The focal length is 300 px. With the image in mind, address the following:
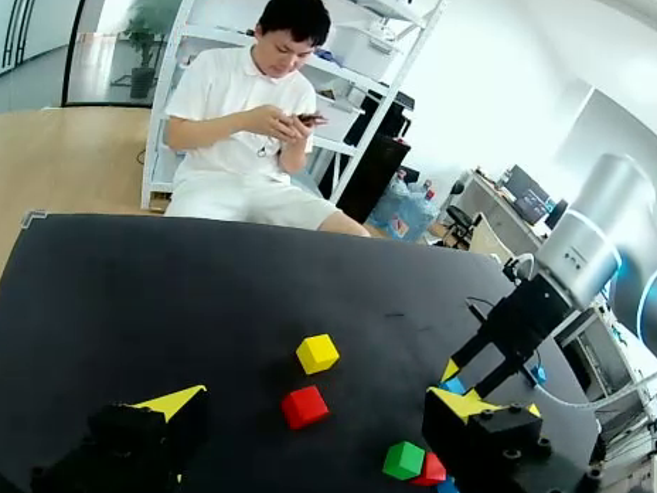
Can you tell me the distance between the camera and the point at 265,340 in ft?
1.012

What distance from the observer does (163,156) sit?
1.350 metres

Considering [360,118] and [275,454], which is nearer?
[275,454]

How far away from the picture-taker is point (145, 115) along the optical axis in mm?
2316

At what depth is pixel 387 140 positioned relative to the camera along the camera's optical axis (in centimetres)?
178.4

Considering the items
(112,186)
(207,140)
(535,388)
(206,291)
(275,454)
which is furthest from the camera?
(112,186)

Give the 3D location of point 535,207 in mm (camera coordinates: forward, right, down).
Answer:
(2397, 2027, -444)

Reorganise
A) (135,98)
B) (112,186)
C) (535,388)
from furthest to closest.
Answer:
(135,98)
(112,186)
(535,388)

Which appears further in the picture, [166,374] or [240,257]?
[240,257]

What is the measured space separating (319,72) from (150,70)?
208.0cm

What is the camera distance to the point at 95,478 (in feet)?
0.114

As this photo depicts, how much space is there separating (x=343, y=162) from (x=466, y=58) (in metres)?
1.522

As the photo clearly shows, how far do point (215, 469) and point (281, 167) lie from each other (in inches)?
38.73

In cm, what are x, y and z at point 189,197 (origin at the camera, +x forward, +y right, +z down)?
(84.2, -42.6, -16.0)

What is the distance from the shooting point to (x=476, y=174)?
106.98 inches

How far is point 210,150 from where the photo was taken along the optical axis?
2.883 feet

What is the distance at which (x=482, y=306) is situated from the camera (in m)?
0.603

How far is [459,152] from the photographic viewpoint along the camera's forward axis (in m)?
2.595

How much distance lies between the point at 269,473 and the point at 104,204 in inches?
67.39

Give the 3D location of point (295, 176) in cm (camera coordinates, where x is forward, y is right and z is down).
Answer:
(204.0, -22.8, -49.3)

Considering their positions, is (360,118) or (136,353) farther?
(360,118)

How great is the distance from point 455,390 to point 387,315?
152 millimetres
